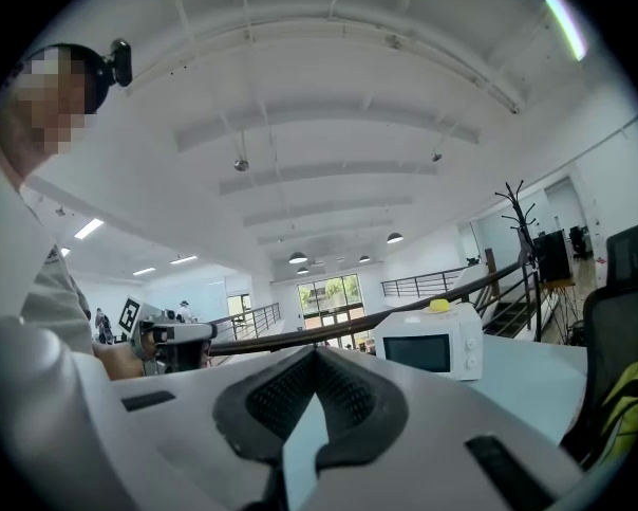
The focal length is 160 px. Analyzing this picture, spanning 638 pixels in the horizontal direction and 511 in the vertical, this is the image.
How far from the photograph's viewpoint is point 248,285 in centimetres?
483.5

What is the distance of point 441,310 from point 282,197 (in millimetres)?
3886

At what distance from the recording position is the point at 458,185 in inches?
125.96

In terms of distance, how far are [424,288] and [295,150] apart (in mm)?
5774

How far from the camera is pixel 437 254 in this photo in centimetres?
444.4

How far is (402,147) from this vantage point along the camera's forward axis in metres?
2.762

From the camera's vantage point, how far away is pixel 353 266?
282.88 inches

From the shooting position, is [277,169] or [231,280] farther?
[231,280]

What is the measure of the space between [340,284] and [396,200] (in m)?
4.138

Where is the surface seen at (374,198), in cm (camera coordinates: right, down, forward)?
(171.4, -178.1, 468.5)

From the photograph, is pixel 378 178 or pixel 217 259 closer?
pixel 217 259

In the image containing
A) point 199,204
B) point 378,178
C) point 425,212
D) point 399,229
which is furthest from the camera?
point 399,229

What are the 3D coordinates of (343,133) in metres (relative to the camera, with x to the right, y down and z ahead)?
(0.420, -2.080, 2.363)

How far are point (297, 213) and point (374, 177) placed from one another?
2.273 m

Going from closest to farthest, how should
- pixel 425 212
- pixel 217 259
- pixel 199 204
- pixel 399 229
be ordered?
pixel 199 204, pixel 217 259, pixel 425 212, pixel 399 229

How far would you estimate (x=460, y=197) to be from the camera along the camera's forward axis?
325.9 centimetres

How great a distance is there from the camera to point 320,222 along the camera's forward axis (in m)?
5.352

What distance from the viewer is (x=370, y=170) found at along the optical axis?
3.337 meters

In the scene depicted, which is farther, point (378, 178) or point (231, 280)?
point (231, 280)

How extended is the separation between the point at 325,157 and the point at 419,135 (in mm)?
1912

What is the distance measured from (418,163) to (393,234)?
2.058 m

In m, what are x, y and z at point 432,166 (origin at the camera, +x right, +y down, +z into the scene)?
(2.968, -2.368, 3.404)

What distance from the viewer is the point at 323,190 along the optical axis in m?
3.929
